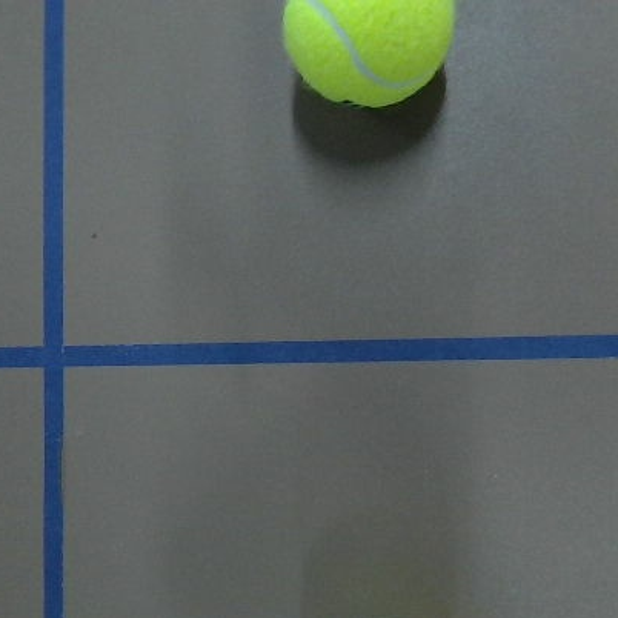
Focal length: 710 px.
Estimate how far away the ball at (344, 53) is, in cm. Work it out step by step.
Actual size ~ 6.3 cm
Edge pixels: (288, 53), (446, 53)
Apparent size = 446 - 288 = 158 px
Depth = focal length * actual size / apparent size = 710 * 6.3 / 158 = 28.3 cm
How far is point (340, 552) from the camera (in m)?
0.322
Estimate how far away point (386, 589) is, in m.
0.319
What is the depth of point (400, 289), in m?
0.319
